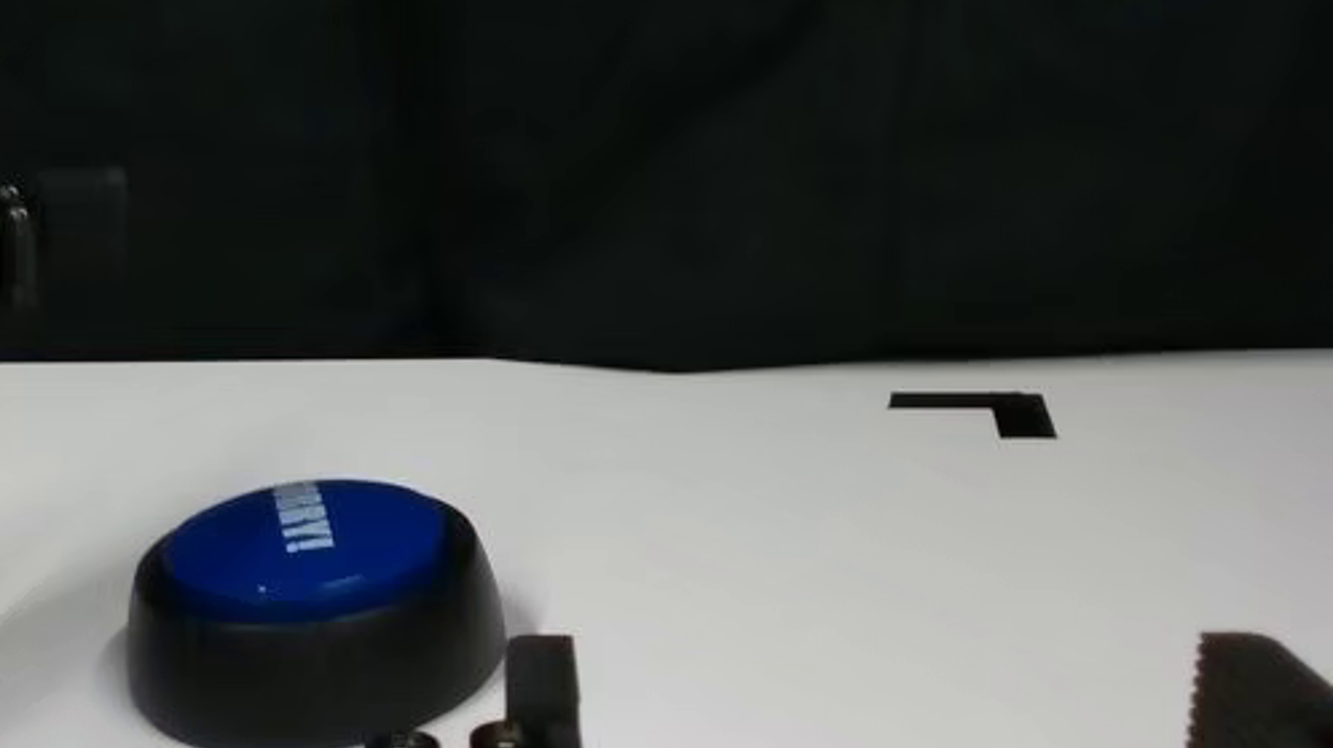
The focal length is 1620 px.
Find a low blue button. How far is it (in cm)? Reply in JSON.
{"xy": [299, 553], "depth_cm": 35.2}
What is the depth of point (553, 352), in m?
0.588
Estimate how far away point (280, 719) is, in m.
0.341
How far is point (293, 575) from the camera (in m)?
0.346
